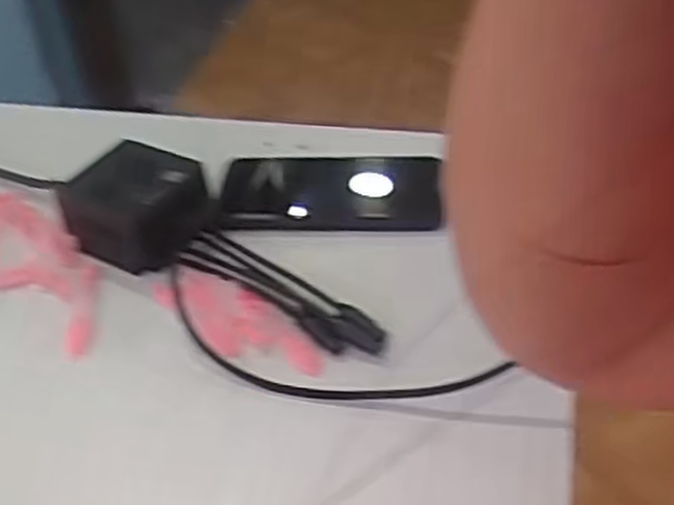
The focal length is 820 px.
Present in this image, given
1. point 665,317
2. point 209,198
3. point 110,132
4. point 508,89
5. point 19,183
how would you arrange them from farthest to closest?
point 110,132 → point 19,183 → point 209,198 → point 665,317 → point 508,89

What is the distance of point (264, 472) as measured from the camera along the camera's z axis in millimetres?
409

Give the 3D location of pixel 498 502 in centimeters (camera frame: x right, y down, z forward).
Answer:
(7.5, 11.6, 38.8)

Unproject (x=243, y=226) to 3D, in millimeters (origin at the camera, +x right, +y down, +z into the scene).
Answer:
(-64, -18, 556)

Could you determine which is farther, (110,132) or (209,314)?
(110,132)

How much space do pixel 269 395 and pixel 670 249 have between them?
0.860 feet

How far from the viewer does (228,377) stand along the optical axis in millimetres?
454

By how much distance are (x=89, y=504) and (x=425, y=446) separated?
0.555ft

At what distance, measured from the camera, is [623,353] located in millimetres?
253

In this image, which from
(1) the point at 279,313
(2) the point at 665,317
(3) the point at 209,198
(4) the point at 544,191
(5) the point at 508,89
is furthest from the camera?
(3) the point at 209,198

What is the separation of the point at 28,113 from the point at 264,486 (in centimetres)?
45.0

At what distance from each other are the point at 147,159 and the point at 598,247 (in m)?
0.379

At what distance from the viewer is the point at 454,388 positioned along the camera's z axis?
0.426 meters

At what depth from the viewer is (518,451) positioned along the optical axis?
40.6 centimetres

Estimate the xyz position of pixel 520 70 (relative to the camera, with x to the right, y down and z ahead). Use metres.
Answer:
(0.042, -0.042, 0.191)

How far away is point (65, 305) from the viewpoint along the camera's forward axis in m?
0.507

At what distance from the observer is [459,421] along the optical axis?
426mm

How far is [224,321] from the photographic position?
1.565ft

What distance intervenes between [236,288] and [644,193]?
0.314 meters

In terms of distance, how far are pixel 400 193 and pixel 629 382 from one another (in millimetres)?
354

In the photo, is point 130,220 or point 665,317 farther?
point 130,220

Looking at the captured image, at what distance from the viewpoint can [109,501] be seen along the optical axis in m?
0.398
